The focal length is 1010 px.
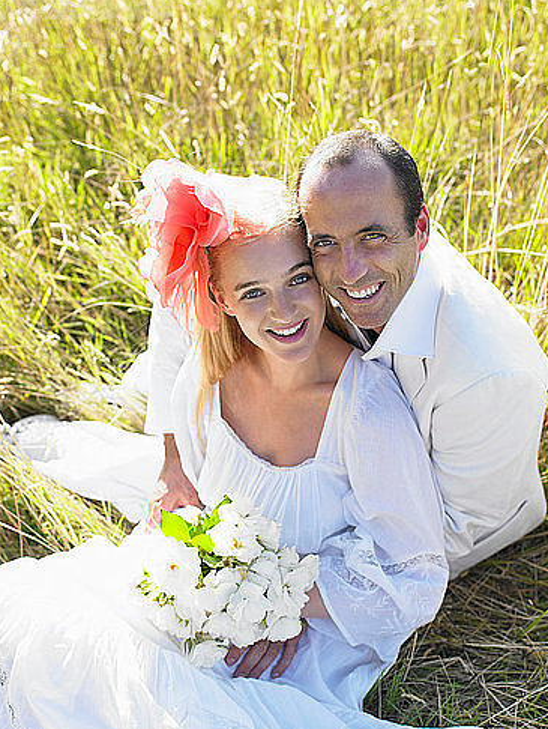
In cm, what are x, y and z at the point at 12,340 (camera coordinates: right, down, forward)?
(-88, -8, 343)

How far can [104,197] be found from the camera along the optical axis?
3854 millimetres

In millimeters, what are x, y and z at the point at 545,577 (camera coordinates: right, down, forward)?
(785, 616, 2914)

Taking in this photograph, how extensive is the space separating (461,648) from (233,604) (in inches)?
36.1

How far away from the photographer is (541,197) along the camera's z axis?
2.95m

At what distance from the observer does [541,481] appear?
274cm

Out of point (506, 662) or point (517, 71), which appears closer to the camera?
point (506, 662)

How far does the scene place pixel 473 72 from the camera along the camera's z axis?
3433mm

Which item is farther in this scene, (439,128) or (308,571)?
(439,128)

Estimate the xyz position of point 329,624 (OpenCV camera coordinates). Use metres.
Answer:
(0.13, 0.63, 2.44)

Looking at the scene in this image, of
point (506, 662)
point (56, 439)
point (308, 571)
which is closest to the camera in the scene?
point (308, 571)

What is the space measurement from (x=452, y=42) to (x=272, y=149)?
805 millimetres

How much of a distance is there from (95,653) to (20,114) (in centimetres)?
241

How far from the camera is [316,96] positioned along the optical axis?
3.47 m

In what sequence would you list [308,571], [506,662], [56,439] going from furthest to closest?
[56,439]
[506,662]
[308,571]

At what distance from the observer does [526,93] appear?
12.0ft

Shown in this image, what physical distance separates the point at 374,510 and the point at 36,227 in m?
2.09

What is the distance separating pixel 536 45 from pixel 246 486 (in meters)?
2.14

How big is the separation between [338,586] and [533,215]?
137cm

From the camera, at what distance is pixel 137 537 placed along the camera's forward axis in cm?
261

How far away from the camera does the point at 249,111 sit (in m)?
3.76

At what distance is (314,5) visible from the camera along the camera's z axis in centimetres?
366

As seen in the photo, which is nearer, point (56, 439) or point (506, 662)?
point (506, 662)
